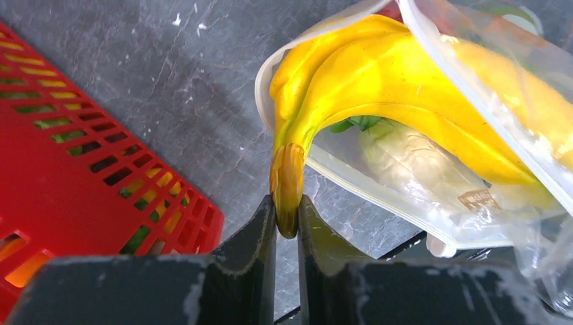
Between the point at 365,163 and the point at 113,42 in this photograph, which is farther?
the point at 113,42

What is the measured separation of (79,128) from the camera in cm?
24.5

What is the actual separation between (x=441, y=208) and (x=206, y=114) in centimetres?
24.1

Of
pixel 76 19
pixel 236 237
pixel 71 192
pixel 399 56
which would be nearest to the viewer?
pixel 236 237

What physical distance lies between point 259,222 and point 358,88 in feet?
0.288

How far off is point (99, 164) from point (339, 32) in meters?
0.215

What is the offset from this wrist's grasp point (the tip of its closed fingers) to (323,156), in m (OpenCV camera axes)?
(0.023, -0.023, 0.039)

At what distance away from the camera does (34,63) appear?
26.6 centimetres

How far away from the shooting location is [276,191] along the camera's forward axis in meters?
0.131

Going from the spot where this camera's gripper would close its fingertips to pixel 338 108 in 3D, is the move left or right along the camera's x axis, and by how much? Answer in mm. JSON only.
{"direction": "right", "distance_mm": 26}

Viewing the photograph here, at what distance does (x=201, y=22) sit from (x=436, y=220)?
27.2cm

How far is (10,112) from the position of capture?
200 mm

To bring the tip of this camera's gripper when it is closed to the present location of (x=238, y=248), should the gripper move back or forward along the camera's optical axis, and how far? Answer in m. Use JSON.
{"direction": "back", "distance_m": 0.068}

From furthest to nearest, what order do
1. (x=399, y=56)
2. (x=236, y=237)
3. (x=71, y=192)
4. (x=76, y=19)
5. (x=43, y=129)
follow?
1. (x=76, y=19)
2. (x=43, y=129)
3. (x=71, y=192)
4. (x=399, y=56)
5. (x=236, y=237)

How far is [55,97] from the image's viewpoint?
0.257 metres

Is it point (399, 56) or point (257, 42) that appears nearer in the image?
point (399, 56)

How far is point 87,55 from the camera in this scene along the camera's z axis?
0.298m

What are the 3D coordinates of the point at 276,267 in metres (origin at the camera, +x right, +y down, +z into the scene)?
(-0.018, 0.133, 0.372)

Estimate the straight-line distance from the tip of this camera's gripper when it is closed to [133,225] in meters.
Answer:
0.132

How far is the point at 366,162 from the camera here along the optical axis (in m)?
0.198

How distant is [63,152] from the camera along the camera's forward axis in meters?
0.211

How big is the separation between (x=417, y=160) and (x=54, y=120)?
27.9 cm

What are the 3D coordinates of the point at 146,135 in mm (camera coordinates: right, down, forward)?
(-160, -31, 323)

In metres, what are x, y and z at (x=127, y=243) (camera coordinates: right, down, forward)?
(-0.112, 0.055, 0.199)

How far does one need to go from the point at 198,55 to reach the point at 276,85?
0.185 meters

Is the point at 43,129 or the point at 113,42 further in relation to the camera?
the point at 113,42

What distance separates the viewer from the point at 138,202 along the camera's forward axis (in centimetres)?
24.1
